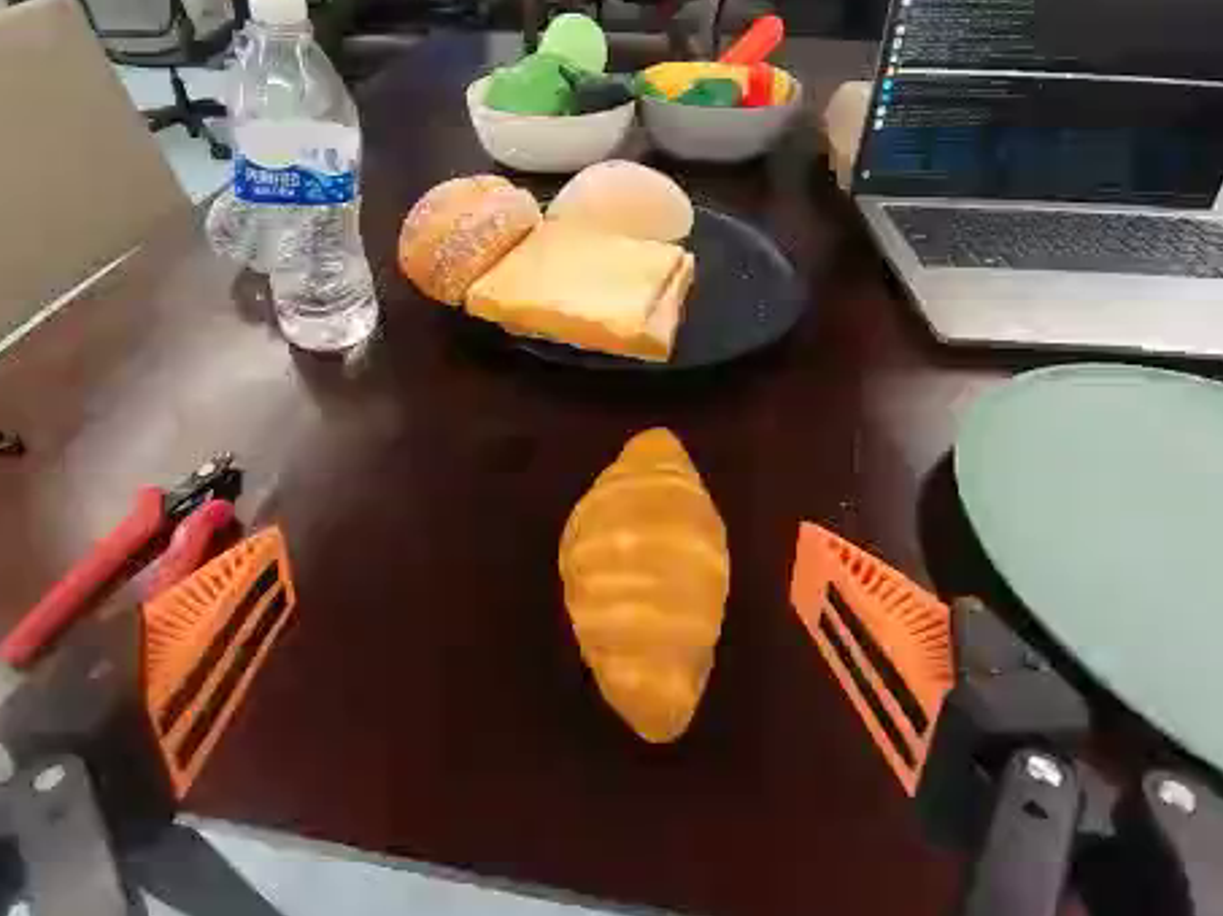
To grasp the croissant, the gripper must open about 6 cm.
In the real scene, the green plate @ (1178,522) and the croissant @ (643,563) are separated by 26 cm, point to point.
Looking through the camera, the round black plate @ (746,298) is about 44 cm away.
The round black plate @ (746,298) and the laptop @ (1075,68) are 34 cm apart.
